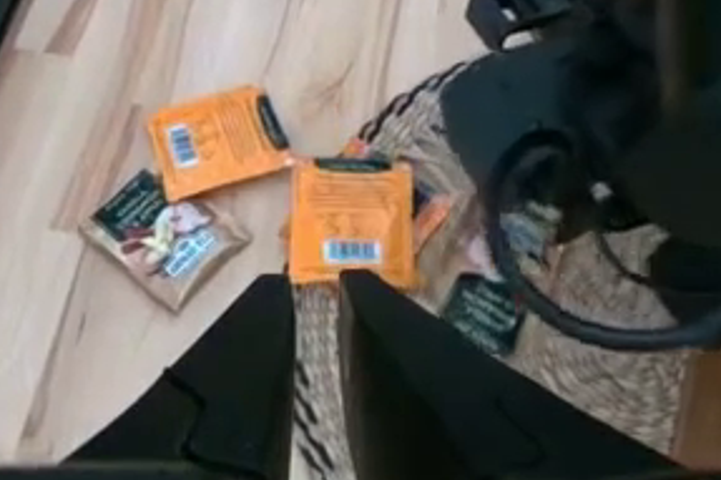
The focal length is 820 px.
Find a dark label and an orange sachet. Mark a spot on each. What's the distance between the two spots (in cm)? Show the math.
Dark label: at (134, 204), depth ~ 46.1 cm
Orange sachet: at (219, 141), depth ~ 47.5 cm
Offset across the image ~ 6.0 cm
Depth offset = 47.5 - 46.1 = 1.4 cm
Total distance = sqrt(offset across the image**2 + depth offset**2) = sqrt(6.0**2 + 1.4**2) = 6.2 cm
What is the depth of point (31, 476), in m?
0.04
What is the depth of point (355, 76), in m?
0.50
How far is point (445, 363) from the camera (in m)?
0.08
